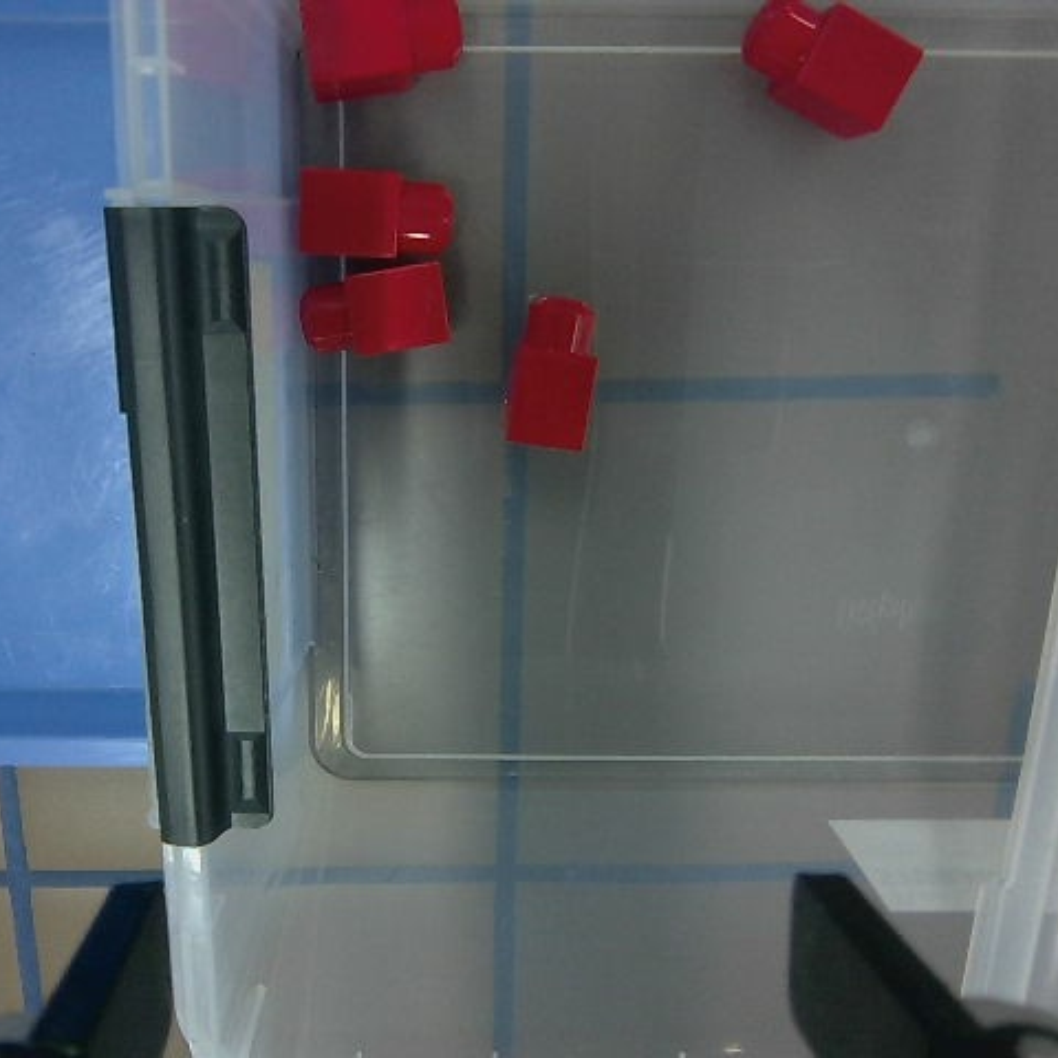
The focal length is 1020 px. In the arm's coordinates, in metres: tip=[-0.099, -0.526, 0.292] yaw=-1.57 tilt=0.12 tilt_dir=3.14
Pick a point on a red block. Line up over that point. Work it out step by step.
Red block: pixel (556, 369)
Going straight down, the gripper lands at: (426, 508)
Offset right in the image: about 0.050 m
Offset up in the image: about 0.062 m
Image right, in the arm's axes = (cos(yaw), sin(yaw)) = (cos(-1.57), sin(-1.57)) = (0.001, -1.000)
Image up, in the arm's axes = (-sin(yaw), cos(yaw)) = (1.000, 0.001)
Move = offset right * image right + offset up * image up = 0.050 * (0.001, -1.000) + 0.062 * (1.000, 0.001) = (0.062, -0.050) m
New position = tip + move = (-0.099, -0.526) + (0.062, -0.050) = (-0.037, -0.576) m
Length of the move = sqrt(0.062^2 + (-0.050)^2) = 0.080 m
Lined up before the move (within 0.02 m)? 0.080 >= 0.02, so no
